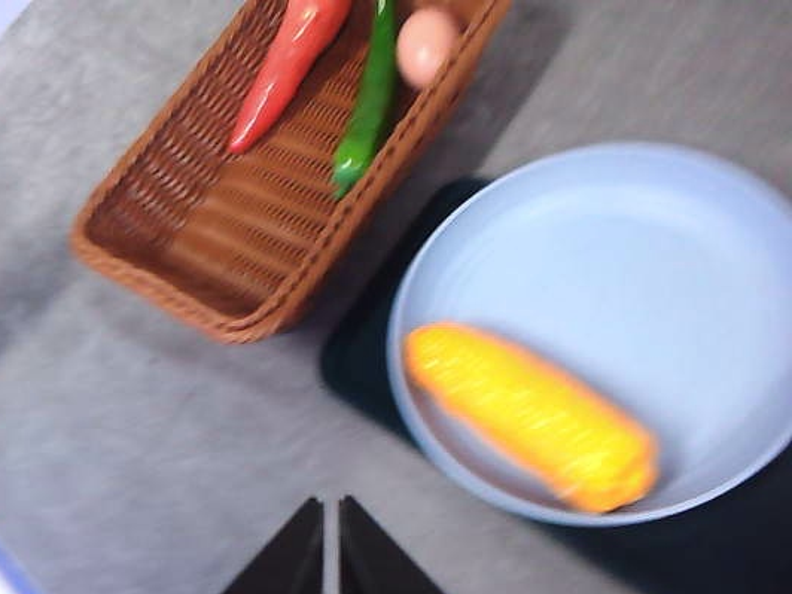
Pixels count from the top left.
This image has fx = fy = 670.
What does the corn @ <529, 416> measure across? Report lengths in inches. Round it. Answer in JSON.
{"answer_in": 2}

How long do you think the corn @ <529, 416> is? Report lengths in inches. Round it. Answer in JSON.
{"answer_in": 5}

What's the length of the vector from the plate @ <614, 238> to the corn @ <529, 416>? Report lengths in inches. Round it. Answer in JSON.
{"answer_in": 5}

